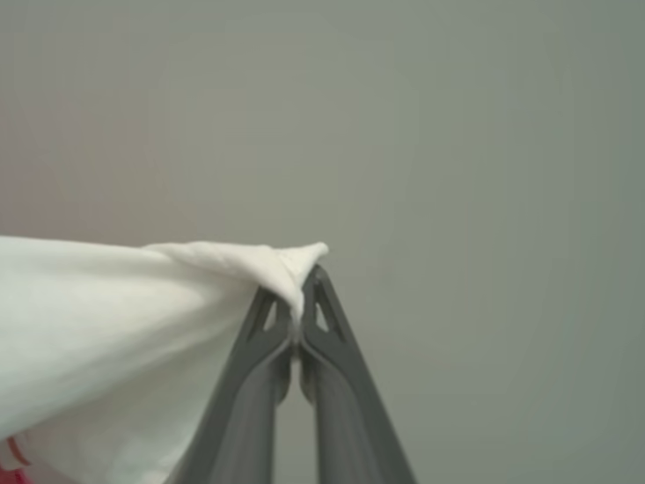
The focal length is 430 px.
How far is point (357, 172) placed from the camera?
230 millimetres

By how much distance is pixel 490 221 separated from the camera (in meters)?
0.242

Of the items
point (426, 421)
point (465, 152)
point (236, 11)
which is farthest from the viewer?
point (426, 421)

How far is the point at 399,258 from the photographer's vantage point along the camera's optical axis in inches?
9.83

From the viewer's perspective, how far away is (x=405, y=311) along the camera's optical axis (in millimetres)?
264

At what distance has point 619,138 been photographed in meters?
0.225

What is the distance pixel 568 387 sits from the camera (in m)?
0.288

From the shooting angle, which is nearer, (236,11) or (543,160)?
(236,11)

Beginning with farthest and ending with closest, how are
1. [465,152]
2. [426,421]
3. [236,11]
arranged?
[426,421] > [465,152] > [236,11]

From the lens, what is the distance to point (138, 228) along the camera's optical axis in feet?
0.787

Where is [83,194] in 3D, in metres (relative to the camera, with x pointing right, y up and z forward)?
(-0.135, 0.026, 0.231)

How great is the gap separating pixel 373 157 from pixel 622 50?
0.409 ft

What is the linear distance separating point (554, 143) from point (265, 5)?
0.159 meters

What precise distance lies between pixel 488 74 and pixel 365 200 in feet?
0.277

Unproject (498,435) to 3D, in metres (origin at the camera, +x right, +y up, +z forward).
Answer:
(0.119, -0.132, 0.305)

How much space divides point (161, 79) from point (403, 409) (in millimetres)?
251

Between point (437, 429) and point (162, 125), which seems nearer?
point (162, 125)

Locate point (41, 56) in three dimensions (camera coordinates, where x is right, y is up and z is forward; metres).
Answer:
(-0.142, 0.094, 0.202)

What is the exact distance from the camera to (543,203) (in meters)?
0.238

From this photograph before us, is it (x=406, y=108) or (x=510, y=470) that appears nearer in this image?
(x=406, y=108)

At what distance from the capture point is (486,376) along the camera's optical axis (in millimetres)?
284

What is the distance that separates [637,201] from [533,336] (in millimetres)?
93

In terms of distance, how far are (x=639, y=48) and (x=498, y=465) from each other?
0.273m
